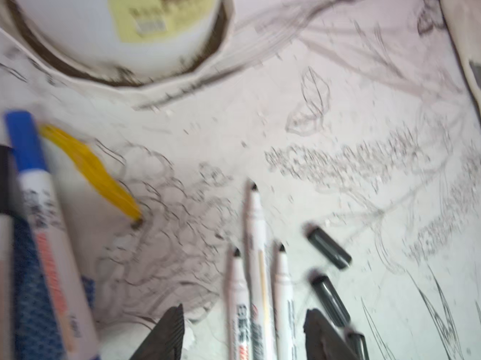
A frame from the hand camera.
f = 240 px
- What depth would a depth sensor at the camera report for the pen at (261, 284)? Answer in m. No need to be exact. Answer in JSON.
- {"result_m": 0.16}
- For this image, determine the depth of the blue cap at (23, 131). Answer in m. No need to be exact. Answer in JSON.
- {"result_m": 0.13}
- Give the true size of the blue cap at (23, 131) along its longest axis. Answer in m. No need to be exact. Answer in JSON.
- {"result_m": 0.03}
- Find the distance between the pen at (261, 284) and the blue cap at (23, 131). Answer in m. No need to be exact. Answer in JSON.
- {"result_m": 0.16}
